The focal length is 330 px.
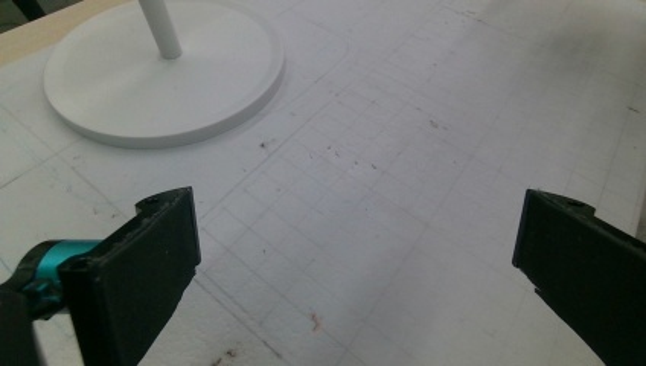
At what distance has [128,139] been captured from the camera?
24.9 cm

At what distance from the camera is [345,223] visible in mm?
228

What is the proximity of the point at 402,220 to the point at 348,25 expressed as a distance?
0.239 m

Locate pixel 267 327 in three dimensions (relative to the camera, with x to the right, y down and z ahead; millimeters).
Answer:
(-32, 83, 189)

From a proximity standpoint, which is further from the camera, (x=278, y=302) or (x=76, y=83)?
(x=76, y=83)

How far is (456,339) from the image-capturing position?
0.191 metres

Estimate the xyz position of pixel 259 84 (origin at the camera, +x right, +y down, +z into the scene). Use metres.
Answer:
(-0.055, -0.085, 0.286)

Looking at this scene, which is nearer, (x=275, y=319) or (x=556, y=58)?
(x=275, y=319)

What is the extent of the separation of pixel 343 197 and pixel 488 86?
0.194 metres

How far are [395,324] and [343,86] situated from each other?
0.679 feet

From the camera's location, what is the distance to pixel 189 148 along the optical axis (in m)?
0.257

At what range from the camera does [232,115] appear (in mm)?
265

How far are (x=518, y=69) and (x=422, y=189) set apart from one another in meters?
0.194

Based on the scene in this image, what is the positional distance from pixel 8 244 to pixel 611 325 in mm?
293

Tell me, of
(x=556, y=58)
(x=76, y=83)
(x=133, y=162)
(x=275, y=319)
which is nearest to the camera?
(x=275, y=319)

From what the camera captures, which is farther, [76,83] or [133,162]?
[76,83]

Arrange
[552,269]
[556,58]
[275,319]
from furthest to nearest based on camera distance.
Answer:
[556,58]
[275,319]
[552,269]

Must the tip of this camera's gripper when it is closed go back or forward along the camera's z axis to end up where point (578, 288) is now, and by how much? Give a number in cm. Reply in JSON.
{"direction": "back", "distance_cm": 3.8}

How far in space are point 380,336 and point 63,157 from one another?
0.258 metres

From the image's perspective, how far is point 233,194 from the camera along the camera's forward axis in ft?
0.776

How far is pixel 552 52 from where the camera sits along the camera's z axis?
35.5cm

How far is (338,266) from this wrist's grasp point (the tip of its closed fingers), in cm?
10.8

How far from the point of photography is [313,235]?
8.74 inches

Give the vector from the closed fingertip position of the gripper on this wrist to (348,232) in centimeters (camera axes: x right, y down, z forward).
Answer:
(0.7, 2.6, 11.1)

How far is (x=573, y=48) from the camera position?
36.1cm

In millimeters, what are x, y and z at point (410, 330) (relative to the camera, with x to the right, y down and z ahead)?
(51, 86, 192)

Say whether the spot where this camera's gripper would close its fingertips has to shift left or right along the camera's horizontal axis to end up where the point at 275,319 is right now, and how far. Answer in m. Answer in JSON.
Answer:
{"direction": "left", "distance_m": 0.038}
